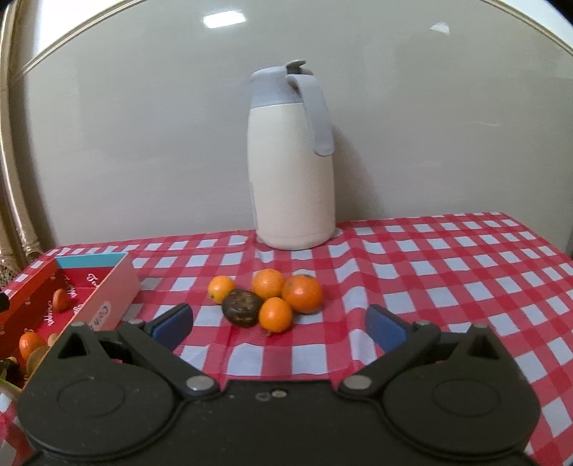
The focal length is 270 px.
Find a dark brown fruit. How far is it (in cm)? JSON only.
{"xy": [241, 306], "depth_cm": 25.4}
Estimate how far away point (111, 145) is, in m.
0.47
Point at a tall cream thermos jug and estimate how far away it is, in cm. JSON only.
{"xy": [289, 134], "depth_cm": 32.2}
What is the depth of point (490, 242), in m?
0.34
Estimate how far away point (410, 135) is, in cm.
43.1
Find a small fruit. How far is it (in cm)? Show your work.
Position in the image: (221, 285)
Edges: (210, 298), (229, 277)
Apparent size = √((229 - 210)² + (298 - 277)²) = 28 px
True size ≈ 3.2 cm
Distance = focal length × true size / apparent size = 270 × 3.2 / 28 = 30.9 cm
